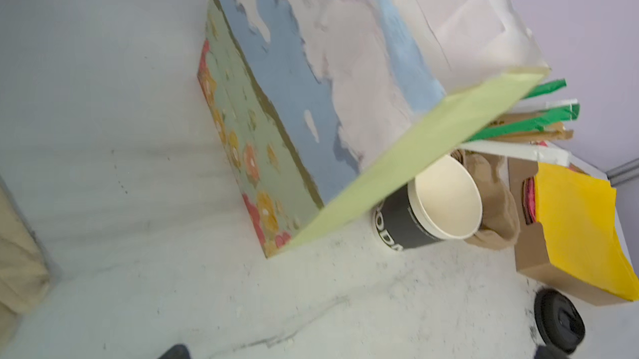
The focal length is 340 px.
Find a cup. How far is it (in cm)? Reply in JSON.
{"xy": [414, 212], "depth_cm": 33.9}
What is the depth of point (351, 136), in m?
0.189
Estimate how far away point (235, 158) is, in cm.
34.5
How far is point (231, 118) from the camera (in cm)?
32.8
